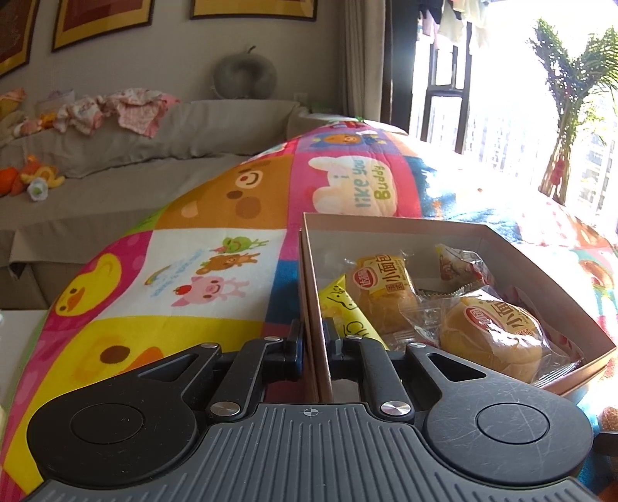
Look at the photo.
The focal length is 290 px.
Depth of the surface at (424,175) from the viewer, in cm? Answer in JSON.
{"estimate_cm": 45.3}

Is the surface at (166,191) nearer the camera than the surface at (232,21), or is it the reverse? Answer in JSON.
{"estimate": "surface at (166,191)"}

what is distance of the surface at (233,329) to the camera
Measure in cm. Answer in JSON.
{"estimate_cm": 20.9}

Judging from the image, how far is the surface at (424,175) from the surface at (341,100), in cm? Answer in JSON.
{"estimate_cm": 106.1}

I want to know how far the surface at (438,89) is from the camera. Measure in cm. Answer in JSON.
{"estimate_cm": 275.0}

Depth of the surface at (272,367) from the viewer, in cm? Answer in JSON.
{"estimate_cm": 8.7}

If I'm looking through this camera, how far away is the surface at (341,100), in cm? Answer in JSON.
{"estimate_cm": 129.9}

